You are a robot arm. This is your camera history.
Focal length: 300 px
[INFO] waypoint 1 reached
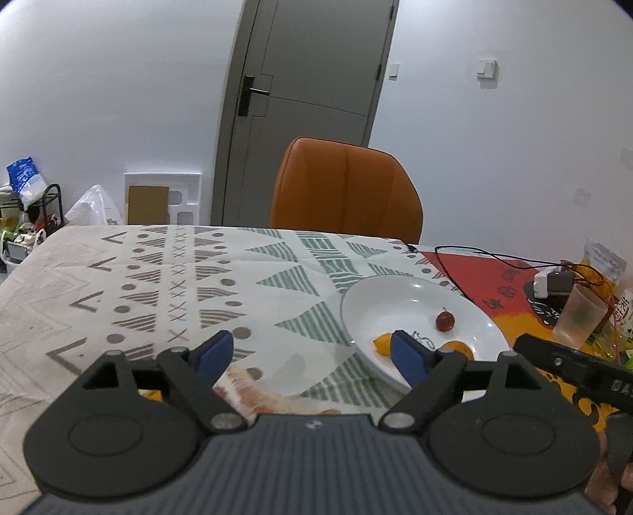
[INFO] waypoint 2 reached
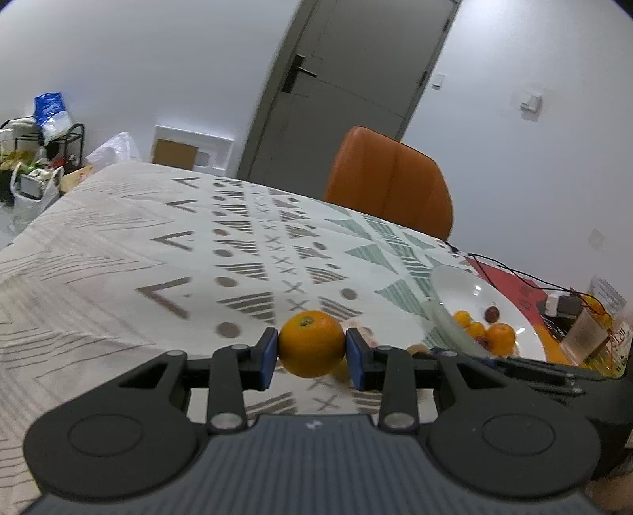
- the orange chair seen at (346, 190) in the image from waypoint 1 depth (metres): 0.823
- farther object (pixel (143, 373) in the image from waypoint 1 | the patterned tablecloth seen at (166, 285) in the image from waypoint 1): patterned tablecloth seen at (166, 285) in the image from waypoint 1
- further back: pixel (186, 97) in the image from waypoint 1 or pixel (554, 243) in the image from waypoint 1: pixel (186, 97) in the image from waypoint 1
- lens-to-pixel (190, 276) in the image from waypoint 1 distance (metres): 0.346
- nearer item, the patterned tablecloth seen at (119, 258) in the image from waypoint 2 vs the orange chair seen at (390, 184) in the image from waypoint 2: patterned tablecloth
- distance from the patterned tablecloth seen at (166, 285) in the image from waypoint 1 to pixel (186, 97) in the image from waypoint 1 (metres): 1.411
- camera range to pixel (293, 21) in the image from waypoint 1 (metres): 1.205
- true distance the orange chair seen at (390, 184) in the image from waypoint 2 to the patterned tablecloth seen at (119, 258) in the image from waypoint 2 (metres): 0.778
